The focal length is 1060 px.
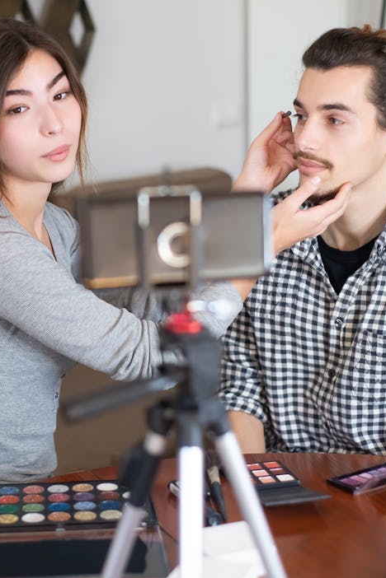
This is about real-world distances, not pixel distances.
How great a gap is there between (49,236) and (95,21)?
1715 mm

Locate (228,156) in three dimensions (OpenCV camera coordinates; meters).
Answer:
(0.12, -0.46, 3.66)

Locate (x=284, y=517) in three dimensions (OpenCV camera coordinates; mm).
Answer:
(105, 262, 1228)

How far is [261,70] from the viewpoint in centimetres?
365

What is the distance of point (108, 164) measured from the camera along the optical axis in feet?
10.9

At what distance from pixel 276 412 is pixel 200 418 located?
1.08 m

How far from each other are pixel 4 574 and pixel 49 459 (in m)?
0.47

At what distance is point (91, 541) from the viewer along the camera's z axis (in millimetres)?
1141

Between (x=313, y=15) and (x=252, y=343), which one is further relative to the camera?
(x=313, y=15)

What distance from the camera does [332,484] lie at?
1310 mm

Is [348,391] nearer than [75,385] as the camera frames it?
Yes

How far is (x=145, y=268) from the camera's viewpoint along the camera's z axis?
0.80 meters

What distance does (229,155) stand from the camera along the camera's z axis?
366 cm

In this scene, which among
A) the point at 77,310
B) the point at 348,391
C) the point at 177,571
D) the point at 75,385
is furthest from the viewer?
the point at 75,385

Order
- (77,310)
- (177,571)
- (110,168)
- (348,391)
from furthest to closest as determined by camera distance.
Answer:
1. (110,168)
2. (348,391)
3. (77,310)
4. (177,571)

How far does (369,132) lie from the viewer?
6.20ft

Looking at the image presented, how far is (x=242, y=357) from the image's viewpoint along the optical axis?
1.92 meters

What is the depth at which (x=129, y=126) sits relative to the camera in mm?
3365

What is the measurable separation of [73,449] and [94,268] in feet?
5.65

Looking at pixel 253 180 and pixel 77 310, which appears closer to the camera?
pixel 77 310

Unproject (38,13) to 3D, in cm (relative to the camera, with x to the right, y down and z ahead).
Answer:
(-45, -81, 307)

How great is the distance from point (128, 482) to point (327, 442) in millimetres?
1005

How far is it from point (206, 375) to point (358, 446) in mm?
1013
